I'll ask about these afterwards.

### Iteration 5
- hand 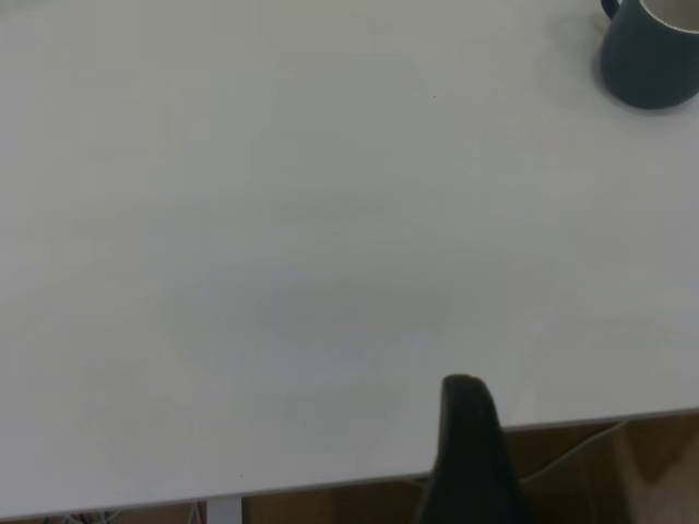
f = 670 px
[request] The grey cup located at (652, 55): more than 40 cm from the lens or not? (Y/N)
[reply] Y
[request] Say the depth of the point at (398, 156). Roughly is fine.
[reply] ~55 cm
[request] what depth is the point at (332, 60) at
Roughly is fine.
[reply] ~60 cm
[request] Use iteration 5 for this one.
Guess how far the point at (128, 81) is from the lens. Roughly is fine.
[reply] ~59 cm

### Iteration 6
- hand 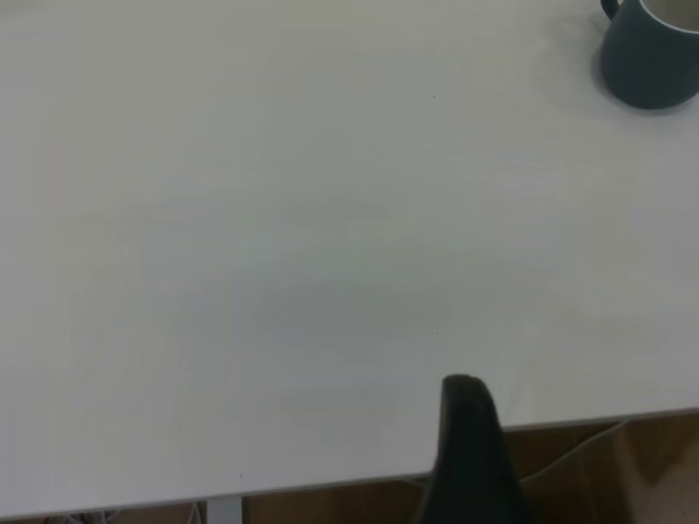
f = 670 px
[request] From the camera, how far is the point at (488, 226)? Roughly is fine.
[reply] ~52 cm
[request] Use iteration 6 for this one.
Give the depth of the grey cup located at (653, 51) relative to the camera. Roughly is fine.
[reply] ~52 cm
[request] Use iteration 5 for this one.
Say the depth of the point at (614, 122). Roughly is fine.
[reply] ~57 cm

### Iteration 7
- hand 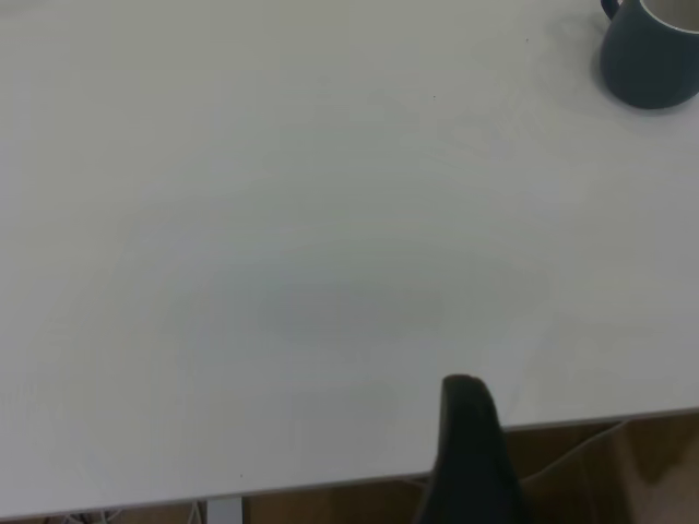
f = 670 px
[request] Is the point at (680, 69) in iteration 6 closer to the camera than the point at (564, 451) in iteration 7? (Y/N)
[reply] Y
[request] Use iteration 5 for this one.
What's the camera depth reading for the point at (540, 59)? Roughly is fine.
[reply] ~60 cm
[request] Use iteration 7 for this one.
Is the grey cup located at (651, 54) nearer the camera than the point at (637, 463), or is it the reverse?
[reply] the grey cup located at (651, 54)
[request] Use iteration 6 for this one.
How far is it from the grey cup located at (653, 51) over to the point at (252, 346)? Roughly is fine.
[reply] ~38 cm
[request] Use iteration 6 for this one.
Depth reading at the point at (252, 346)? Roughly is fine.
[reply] ~48 cm
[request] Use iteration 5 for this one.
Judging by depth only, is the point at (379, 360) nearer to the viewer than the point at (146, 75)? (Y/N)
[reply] Y
